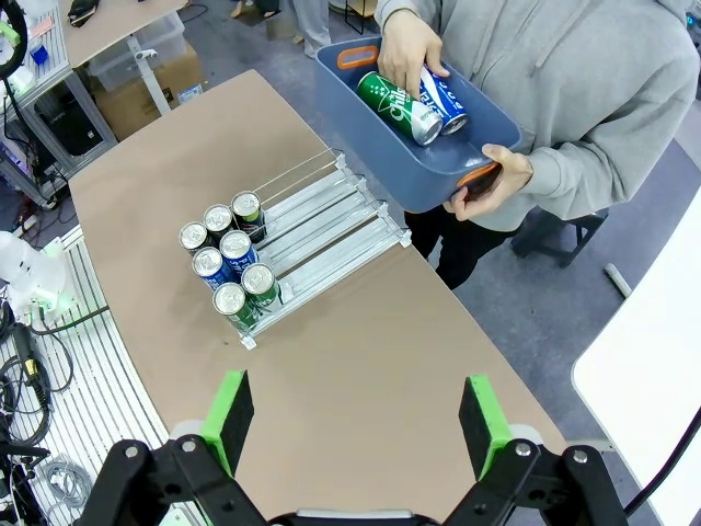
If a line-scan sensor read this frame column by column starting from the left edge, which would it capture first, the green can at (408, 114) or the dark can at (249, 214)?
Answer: the dark can
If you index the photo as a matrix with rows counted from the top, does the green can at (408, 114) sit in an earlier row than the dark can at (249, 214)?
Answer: yes
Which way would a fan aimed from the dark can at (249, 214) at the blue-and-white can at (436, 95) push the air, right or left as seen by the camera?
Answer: right
